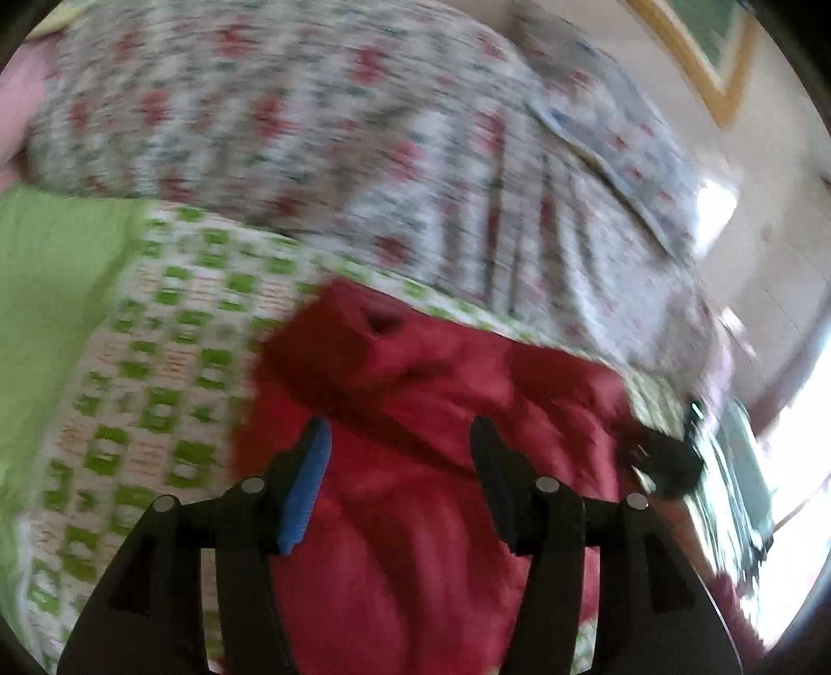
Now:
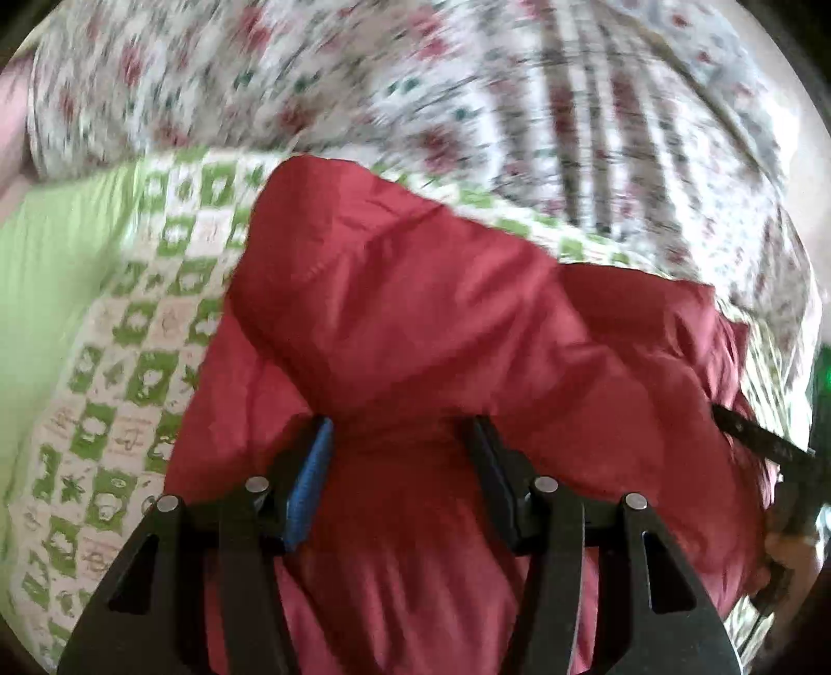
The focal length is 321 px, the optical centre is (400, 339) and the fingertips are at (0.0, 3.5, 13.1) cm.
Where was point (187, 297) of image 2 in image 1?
[186, 344]
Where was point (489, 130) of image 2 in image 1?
[433, 237]
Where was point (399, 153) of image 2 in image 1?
[362, 249]
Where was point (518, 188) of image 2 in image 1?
[446, 281]
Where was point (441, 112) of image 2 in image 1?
[399, 222]
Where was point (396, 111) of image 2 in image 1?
[367, 218]
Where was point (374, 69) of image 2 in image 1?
[359, 181]
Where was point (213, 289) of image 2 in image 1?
[210, 342]
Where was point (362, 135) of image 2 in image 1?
[337, 231]
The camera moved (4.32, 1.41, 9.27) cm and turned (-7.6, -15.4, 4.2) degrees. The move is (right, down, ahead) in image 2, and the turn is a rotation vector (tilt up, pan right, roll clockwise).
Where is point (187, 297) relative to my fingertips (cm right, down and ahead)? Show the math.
Same point in image 1: (186, 344)
Lens distortion: noticeable, but triangulation still works here
Without the rotation = (186, 344) rotated by (7.6, 15.4, -4.2) degrees = (293, 314)
Disparity in x = 293 - 187 = 106 px
Pixels from centre = 293 - 400 = -107 px
Depth = (focal length * move right - pixels from centre * move ahead) / disparity = (321 * 4.32 - (-107) * 9.27) / 106 = (1386.72 - (-991.89)) / 106 = 2378.61 / 106 = 22.4 cm
Right of the camera ≈ -17.7 cm
Down from the camera ≈ -3.6 cm
From the fingertips = (right, down, depth) - fingertips = (-17.7, -3.6, 22.4) - (0.0, 3.5, 13.1) = (-17.7, -7.1, 9.3) cm
Is that point where the fingertips would close? no
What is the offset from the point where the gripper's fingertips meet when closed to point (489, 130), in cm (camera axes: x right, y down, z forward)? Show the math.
Same point in image 1: (433, 237)
Lens distortion: too large to triangulate
Depth by eye ≈ 23.4 cm
Right of the camera ≈ 8.0 cm
Down from the camera ≈ -18.7 cm
From the fingertips = (right, down, depth) - fingertips = (8.0, -18.7, 23.4) - (0.0, 3.5, 13.1) = (8.0, -22.2, 10.3) cm
Is that point where the fingertips would close? no
